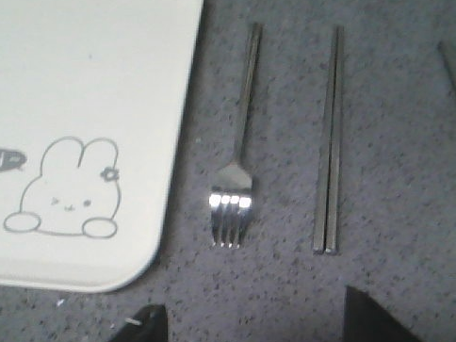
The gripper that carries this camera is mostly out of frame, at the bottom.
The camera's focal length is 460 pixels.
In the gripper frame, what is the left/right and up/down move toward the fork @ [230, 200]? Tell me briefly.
Go 0.016 m to the left and 0.023 m down.
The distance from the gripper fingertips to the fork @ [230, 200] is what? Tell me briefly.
I'd put it at 0.170 m.
